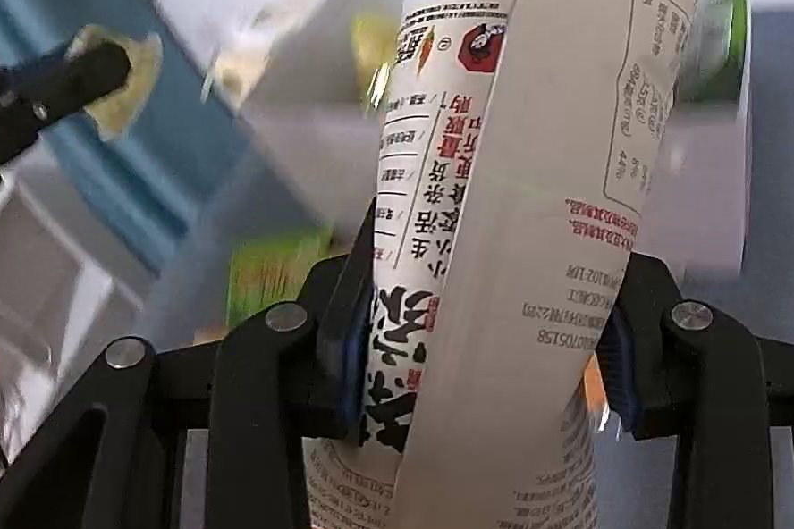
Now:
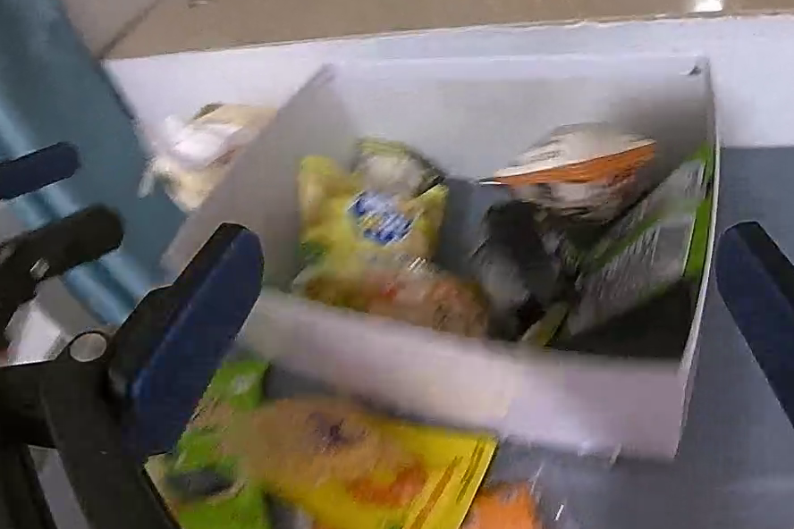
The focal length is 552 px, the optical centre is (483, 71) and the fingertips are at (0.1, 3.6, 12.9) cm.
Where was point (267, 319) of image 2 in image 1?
[324, 149]
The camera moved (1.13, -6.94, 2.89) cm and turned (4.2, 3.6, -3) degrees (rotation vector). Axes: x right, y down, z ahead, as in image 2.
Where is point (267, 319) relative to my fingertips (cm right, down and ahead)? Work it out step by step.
In image 1: (324, 149)
Lens distortion: too large to triangulate
Estimated depth: about 25.3 cm
Right of the camera: about -11.4 cm
Down from the camera: about 13.1 cm
Offset = (right, down, depth) - fingertips = (-11.4, 13.1, 25.3) - (0.1, 3.6, 12.9) = (-11.5, 9.5, 12.4) cm
Would closing now pinch that exact spot? no
